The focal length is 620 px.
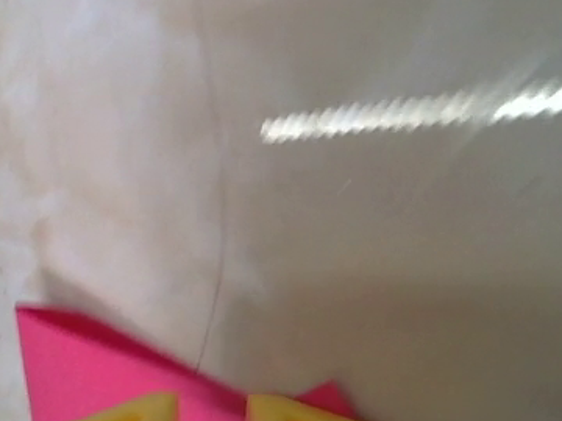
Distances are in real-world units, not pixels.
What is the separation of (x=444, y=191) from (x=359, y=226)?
0.038 feet

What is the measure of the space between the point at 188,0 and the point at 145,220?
0.04 metres

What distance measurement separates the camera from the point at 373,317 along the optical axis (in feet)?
0.26

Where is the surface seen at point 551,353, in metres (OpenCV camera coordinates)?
(0.028, 0.015, 0.068)

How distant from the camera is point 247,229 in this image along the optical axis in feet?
0.28

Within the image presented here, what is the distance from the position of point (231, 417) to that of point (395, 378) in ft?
0.10

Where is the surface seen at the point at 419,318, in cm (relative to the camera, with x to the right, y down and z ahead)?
(1.6, 1.3, 7.5)

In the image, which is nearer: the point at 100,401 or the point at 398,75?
the point at 398,75

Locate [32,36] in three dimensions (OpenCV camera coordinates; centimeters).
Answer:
(-4.4, -3.1, 10.2)

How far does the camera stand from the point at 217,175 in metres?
0.09

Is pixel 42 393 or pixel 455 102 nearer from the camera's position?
pixel 455 102

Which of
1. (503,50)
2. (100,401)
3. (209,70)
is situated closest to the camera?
(503,50)

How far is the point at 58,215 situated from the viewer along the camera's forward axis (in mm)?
111

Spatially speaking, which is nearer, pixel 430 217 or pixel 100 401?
pixel 430 217

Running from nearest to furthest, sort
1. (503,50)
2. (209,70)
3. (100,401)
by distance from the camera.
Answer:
1. (503,50)
2. (209,70)
3. (100,401)

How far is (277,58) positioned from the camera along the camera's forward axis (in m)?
0.08

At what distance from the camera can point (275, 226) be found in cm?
8.4

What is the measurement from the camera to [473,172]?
0.220 ft

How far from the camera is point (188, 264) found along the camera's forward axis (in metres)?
0.10

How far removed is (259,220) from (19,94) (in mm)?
56

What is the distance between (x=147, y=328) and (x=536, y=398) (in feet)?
0.20

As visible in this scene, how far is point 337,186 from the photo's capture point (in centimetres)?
7.7
